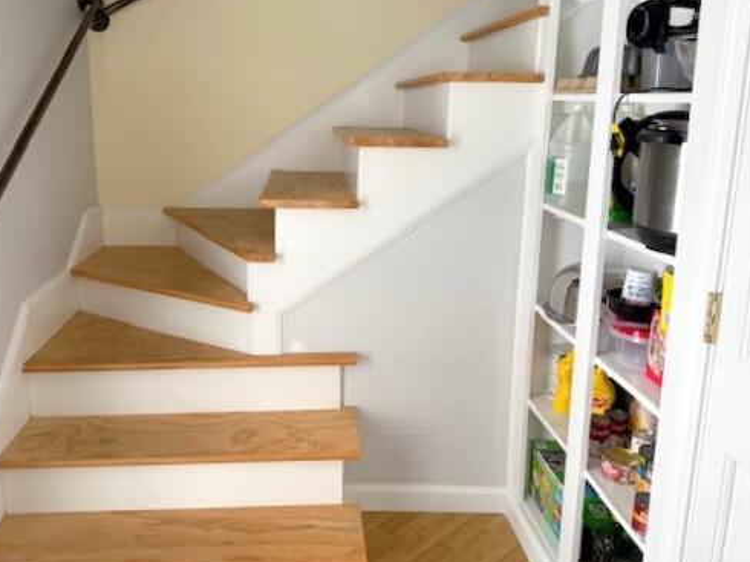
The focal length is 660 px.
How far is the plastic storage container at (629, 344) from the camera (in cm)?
161.2
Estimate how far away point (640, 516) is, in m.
1.47
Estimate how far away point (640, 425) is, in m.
1.72
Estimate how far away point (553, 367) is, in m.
2.17
